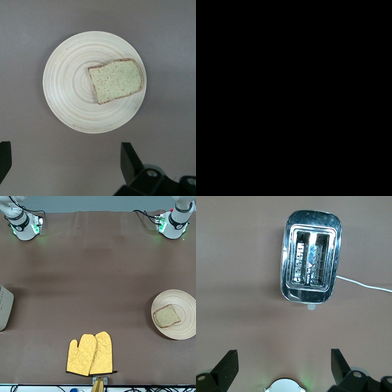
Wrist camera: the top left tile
**Question:** How do I reposition the tool tip sideways and up or down so it's aimed at the toast at (117, 79) (cm)?
**Answer:** right by 13 cm, up by 4 cm

**Question:** How far in front of the tool tip does the toast at (117, 79) sit along the gripper's axis, ignoring sideways offset (cm)?
**Answer:** 38 cm

**Question:** does the gripper's pointing line pass within 2 cm of the round light-wood plate at (66, 81)
**Answer:** no

**Question:** Measured only along the gripper's pointing direction, how far away from the fingertips is the round light-wood plate at (66, 81) (cm)?
**Answer:** 41 cm

